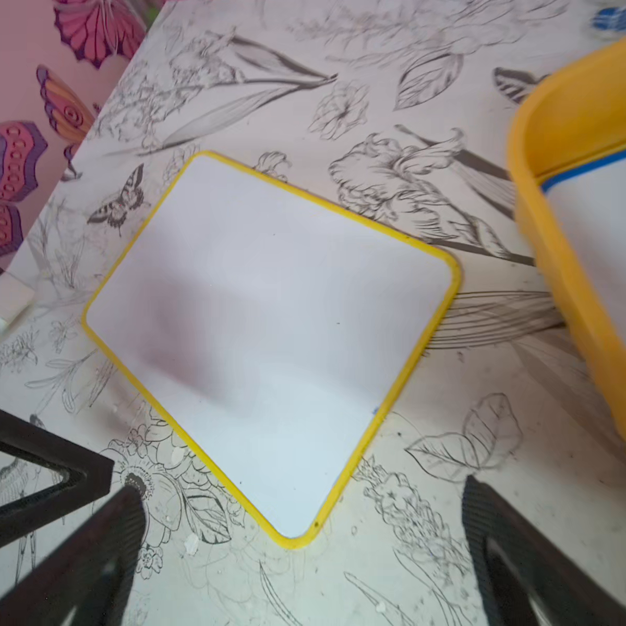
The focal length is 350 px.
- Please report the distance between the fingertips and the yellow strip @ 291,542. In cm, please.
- about 15.7 cm
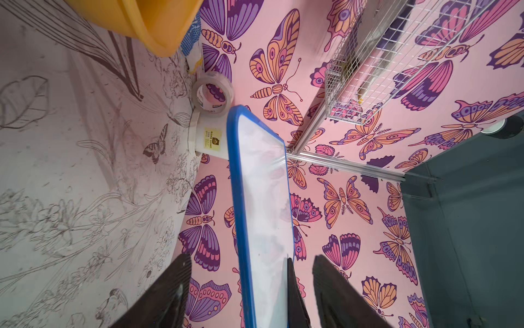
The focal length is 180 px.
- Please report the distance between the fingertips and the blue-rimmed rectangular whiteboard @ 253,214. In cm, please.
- about 2.9 cm
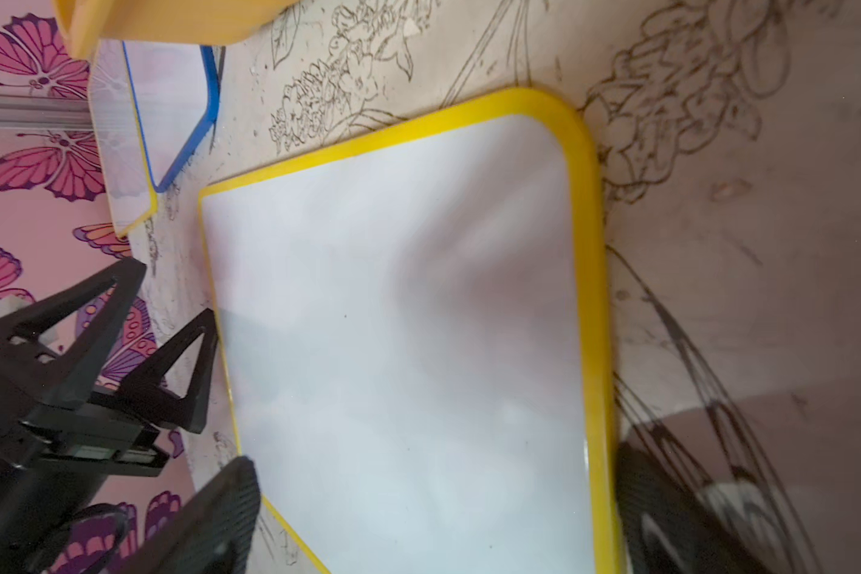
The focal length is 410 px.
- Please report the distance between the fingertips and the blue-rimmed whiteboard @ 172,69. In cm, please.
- about 34.0 cm
